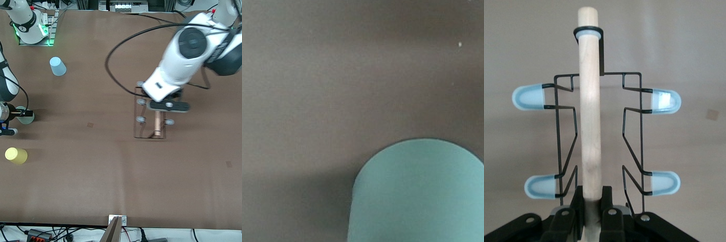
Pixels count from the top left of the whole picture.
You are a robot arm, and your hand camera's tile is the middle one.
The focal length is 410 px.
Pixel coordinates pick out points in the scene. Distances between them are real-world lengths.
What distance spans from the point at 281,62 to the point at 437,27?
7.0 cm

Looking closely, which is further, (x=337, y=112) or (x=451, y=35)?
(x=337, y=112)

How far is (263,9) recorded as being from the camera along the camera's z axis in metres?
0.179

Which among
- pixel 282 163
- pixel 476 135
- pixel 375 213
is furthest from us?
pixel 282 163

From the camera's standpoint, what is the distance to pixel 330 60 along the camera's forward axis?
0.183 m

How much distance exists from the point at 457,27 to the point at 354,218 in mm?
93

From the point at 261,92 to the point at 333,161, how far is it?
47mm

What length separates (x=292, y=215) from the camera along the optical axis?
0.219 metres

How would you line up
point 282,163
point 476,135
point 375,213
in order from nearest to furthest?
1. point 375,213
2. point 476,135
3. point 282,163

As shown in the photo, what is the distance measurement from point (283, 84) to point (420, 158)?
70 mm

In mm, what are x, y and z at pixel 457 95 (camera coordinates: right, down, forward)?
(42, -11, 180)

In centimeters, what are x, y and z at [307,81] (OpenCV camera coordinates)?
(-2.4, -1.7, 18.8)

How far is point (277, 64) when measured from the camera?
18.7 centimetres

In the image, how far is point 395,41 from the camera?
175mm

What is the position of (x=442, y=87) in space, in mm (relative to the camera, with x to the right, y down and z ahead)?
(36, -15, 180)

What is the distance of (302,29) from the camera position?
0.589ft

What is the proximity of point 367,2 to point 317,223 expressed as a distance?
0.117 metres

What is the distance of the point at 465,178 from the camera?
174mm

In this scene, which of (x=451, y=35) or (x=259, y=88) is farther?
(x=259, y=88)

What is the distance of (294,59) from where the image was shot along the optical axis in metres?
0.185

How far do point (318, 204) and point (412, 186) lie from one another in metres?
0.067

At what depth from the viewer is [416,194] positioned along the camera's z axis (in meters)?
0.161

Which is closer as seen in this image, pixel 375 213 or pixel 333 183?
pixel 375 213
